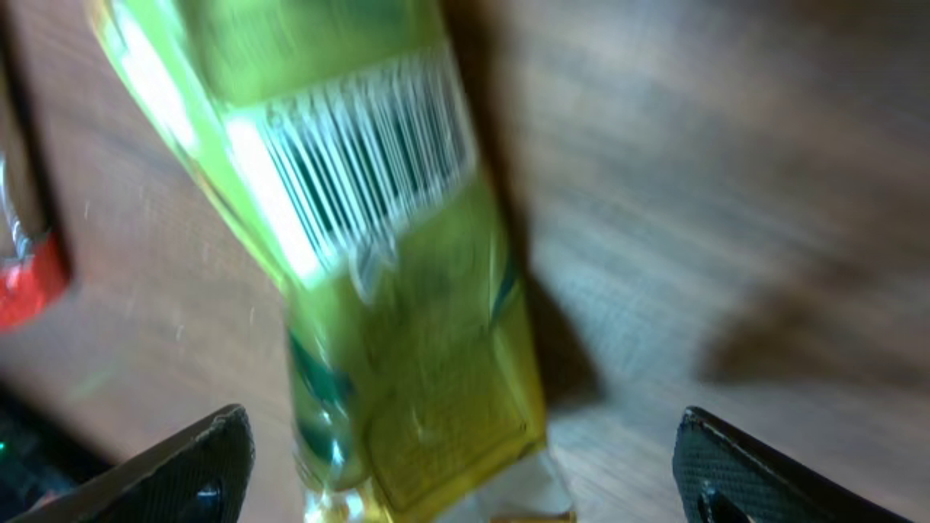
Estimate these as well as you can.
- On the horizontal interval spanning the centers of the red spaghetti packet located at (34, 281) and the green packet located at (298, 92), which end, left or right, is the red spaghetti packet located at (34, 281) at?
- Left.
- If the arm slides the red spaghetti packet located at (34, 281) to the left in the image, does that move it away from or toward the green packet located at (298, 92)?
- Away from.
